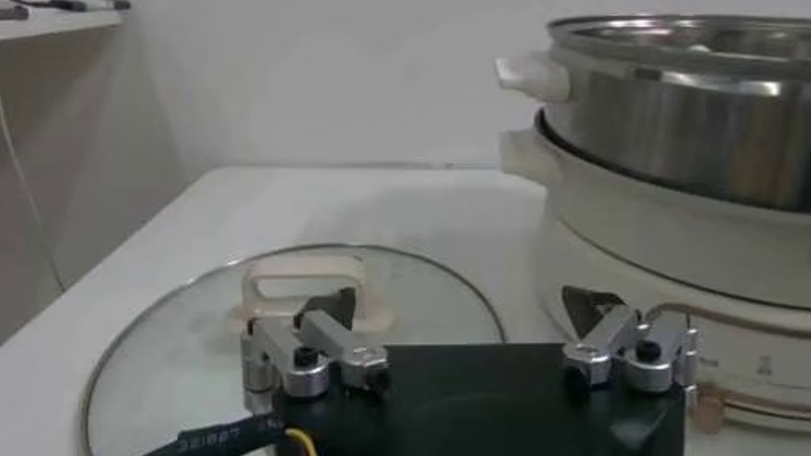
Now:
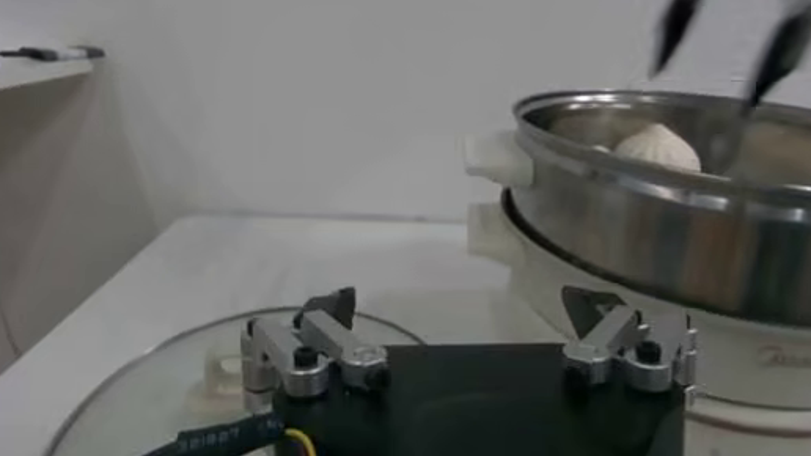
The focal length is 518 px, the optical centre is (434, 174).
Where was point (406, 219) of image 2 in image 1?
[434, 167]
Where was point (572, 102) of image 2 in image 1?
[607, 28]
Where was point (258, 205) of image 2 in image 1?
[287, 155]
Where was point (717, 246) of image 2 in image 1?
[770, 135]
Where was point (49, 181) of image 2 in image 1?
[84, 136]
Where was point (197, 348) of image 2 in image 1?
[233, 276]
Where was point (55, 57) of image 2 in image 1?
[84, 8]
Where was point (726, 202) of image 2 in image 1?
[780, 86]
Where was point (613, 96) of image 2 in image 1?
[649, 21]
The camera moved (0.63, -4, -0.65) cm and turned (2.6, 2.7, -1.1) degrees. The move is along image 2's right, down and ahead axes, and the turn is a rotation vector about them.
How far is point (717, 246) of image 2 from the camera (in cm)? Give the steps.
Match in image 1: (770, 135)
Lens distortion: small
With the camera's turn undone = (770, 135) rotated by (-2.6, -2.7, 1.1) degrees = (736, 165)
Shift in y = 165 − 246 = -81 px
Pixels from centre = 165 − 174 = -9 px
Depth = (focal length × move down − pixels from centre × move ahead) / shift = (518 × (-4) − (-9) × (-0.65)) / (-81) = (-2072 − 5.85) / (-81) = -2077.85 / (-81) = 25.7 cm
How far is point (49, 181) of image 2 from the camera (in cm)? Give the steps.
Match in image 1: (84, 136)
Lens distortion: small
With the camera's turn undone = (84, 136) rotated by (-2.6, -2.7, 1.1) degrees = (49, 152)
Shift in y = 152 − 181 = -29 px
Pixels from centre = 152 − 174 = -22 px
Depth = (focal length × move down − pixels from centre × move ahead) / shift = (518 × (-4) − (-22) × (-0.65)) / (-29) = (-2072 − 14.3) / (-29) = -2086.3 / (-29) = 71.9 cm
